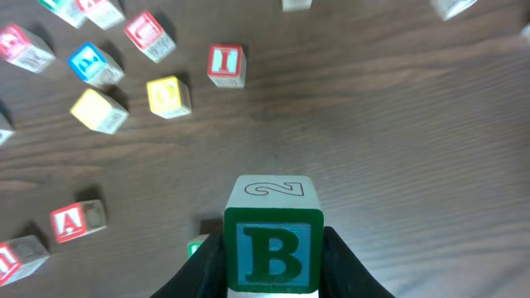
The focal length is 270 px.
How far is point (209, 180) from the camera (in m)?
0.272
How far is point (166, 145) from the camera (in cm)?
27.9
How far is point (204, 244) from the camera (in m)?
0.081
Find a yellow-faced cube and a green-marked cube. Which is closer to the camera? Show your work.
Yellow-faced cube: pixel (96, 110), depth ≈ 25.6 cm
Green-marked cube: pixel (273, 212), depth ≈ 7.8 cm
Comparison: 7.8 < 25.6
Closer to the camera: green-marked cube
